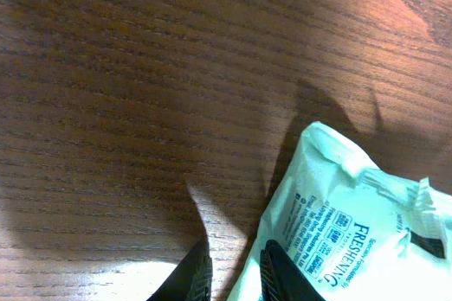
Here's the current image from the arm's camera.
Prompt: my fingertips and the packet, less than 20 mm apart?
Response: No.

